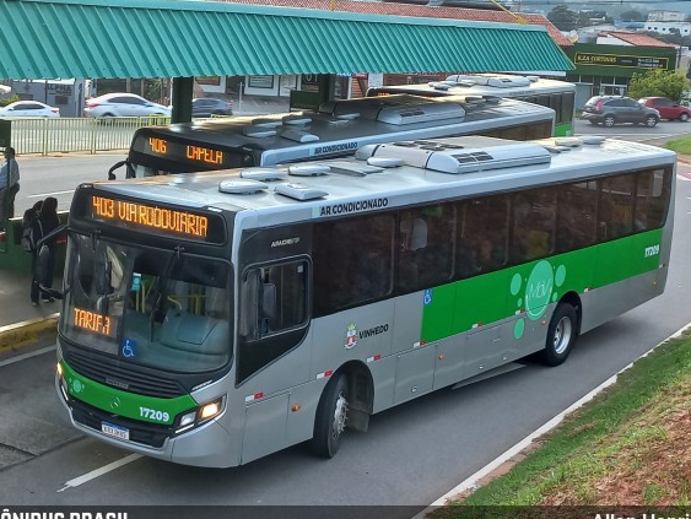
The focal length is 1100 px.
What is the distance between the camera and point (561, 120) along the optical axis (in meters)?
30.1

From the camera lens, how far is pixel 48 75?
44.8 ft

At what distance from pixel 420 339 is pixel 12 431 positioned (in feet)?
15.2

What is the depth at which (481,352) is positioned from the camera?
14085 mm

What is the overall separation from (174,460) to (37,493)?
1378 millimetres

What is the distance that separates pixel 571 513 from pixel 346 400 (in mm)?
3792

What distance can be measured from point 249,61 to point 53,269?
4.47 m

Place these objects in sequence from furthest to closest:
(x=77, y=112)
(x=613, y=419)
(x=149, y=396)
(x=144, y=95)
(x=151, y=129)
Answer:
(x=144, y=95) > (x=77, y=112) > (x=151, y=129) > (x=613, y=419) > (x=149, y=396)

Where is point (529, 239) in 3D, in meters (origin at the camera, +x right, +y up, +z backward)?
(2.48, 0.26, -14.88)

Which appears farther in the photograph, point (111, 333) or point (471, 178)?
point (471, 178)

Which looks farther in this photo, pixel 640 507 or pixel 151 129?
pixel 151 129

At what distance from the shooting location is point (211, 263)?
1010 cm

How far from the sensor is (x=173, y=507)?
34.0ft

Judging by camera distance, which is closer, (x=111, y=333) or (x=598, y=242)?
(x=111, y=333)

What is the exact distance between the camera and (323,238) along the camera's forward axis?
1119cm

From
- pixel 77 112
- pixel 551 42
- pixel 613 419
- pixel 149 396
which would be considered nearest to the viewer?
pixel 149 396

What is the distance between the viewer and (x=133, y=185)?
1083 cm

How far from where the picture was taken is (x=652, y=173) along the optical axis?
1775cm

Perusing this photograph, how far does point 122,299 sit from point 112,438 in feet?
4.30

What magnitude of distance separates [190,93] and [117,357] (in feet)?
35.5

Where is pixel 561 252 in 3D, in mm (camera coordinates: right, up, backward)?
(3057, 104, -15644)

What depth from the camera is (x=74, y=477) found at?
1079 centimetres

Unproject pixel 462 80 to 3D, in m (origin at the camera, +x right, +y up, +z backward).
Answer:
(2.90, 4.46, -27.46)
